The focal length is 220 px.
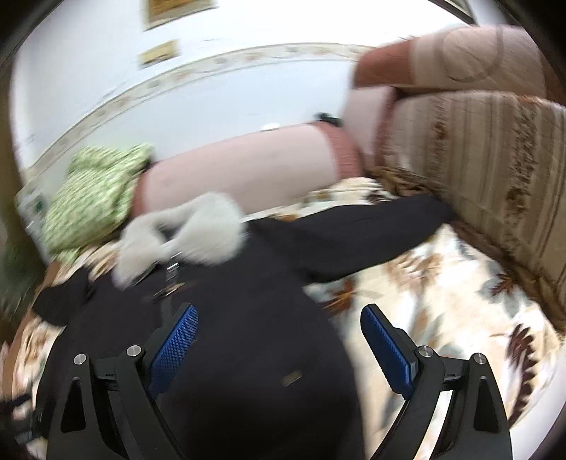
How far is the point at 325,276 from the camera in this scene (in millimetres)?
338

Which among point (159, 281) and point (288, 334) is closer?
point (288, 334)

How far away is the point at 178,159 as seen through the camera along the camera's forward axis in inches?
26.23

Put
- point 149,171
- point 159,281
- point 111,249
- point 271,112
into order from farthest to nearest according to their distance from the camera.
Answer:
point 271,112 → point 149,171 → point 111,249 → point 159,281

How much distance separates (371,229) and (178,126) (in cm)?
83.8

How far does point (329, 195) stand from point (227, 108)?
56.0 cm

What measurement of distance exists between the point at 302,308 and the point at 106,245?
0.715 m

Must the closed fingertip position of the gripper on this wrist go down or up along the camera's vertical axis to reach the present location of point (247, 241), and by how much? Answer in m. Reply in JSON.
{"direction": "up", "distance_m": 0.040}

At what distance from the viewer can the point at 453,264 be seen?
0.307 metres

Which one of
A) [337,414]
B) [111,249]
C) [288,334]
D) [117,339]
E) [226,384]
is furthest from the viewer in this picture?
[111,249]

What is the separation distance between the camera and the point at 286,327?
247 millimetres

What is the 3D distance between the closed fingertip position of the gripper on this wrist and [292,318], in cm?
13.7

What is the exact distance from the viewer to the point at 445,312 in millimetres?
241

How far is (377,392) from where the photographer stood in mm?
185

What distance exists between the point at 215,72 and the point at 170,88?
0.650ft

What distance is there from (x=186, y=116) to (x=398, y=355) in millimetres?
971

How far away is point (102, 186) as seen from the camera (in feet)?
1.652

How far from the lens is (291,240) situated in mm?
383

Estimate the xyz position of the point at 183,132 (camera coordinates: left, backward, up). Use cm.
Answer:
(40.0, -75.7, 46.5)

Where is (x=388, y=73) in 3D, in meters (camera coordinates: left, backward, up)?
(-0.377, -0.504, 0.590)

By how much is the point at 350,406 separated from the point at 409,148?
647mm

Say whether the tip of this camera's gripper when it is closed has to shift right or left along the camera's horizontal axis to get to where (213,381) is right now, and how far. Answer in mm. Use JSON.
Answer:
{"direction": "left", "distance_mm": 75}

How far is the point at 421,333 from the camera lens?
0.700 feet

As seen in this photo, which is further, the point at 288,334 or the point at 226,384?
the point at 288,334

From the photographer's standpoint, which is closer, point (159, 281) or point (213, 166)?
point (159, 281)

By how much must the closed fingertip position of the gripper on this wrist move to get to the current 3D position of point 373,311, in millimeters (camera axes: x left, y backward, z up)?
(-47, 28, 2)

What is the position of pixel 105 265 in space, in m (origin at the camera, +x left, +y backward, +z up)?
(0.532, -0.506, -0.066)
